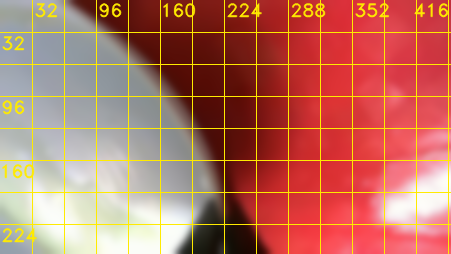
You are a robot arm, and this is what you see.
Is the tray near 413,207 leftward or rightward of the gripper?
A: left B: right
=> B: right
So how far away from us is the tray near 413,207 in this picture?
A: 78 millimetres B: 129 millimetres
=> A: 78 millimetres
